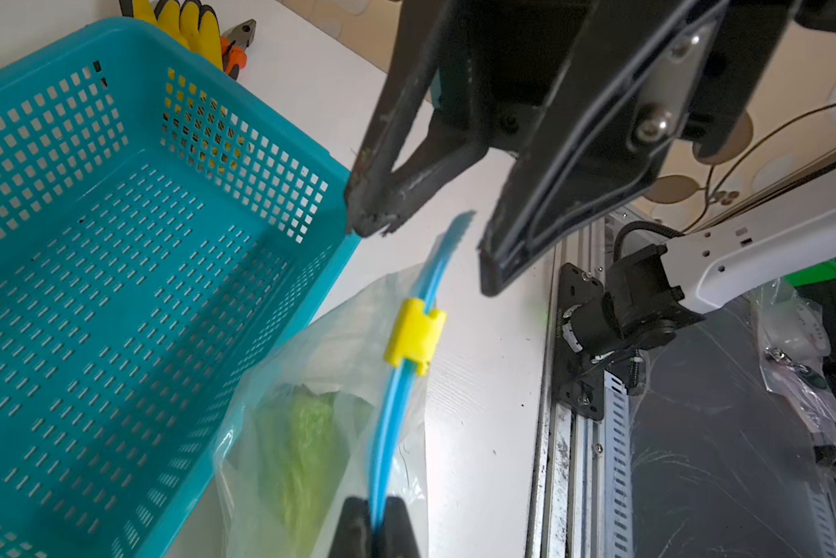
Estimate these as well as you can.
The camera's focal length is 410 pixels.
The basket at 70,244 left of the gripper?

yes

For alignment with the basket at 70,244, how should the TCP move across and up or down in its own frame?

Move 26.0 centimeters left and 3.8 centimeters down.

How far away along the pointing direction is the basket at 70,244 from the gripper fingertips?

26.3 centimeters or so.

